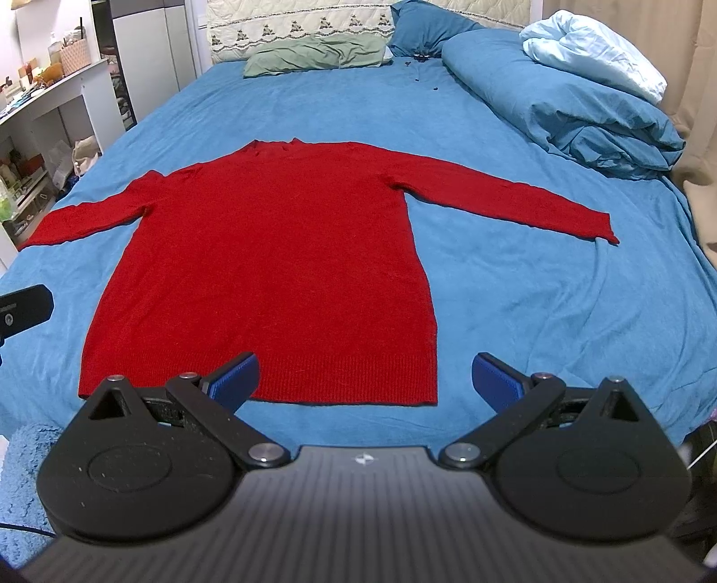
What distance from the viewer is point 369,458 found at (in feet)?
0.19

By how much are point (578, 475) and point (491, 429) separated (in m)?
0.02

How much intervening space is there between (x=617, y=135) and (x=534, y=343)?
64.2 centimetres

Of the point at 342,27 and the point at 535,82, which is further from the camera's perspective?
the point at 342,27

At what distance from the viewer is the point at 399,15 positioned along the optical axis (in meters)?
1.27

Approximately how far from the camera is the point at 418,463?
0.185 feet

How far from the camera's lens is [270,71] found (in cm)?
120.9

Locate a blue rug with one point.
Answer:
[22,471]

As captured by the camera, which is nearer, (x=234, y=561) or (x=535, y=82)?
(x=234, y=561)

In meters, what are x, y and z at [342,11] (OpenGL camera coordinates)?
(-0.109, 1.424, -1.270)

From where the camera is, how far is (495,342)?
32.7 cm

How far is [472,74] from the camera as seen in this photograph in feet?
2.84

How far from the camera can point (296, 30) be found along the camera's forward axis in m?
1.31

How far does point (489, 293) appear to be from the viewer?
0.38 meters

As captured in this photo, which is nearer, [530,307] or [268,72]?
[530,307]

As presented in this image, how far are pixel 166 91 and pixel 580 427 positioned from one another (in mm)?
1948

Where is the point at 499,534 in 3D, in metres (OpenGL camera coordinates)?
(0.021, -0.038, -0.038)

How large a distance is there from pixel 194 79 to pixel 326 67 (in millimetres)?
916
